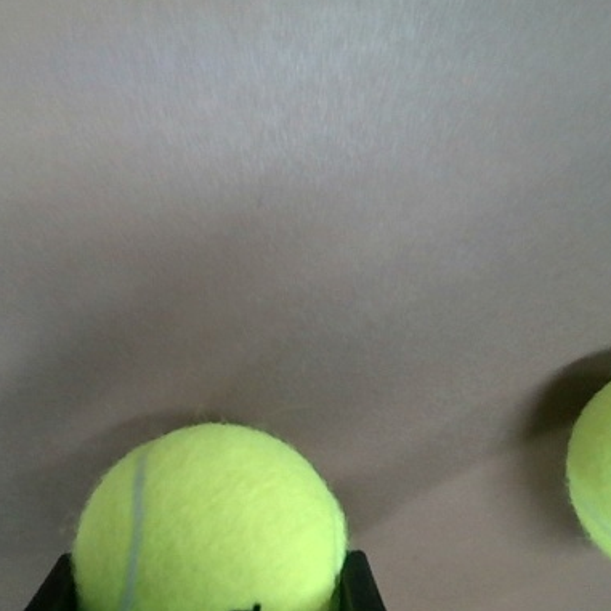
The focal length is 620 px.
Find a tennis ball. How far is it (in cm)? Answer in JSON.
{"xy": [212, 570], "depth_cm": 12.3}
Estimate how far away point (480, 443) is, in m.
0.194
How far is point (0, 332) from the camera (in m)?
0.173
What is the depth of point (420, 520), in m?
0.200
